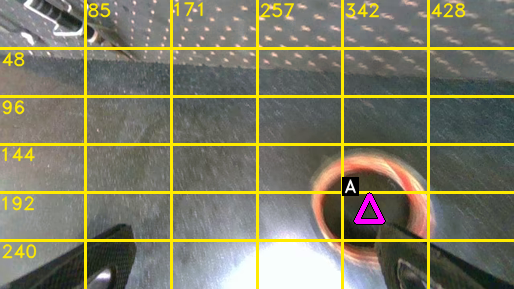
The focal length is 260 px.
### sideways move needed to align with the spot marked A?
10 cm to the right

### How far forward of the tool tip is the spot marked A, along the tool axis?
About 11 cm

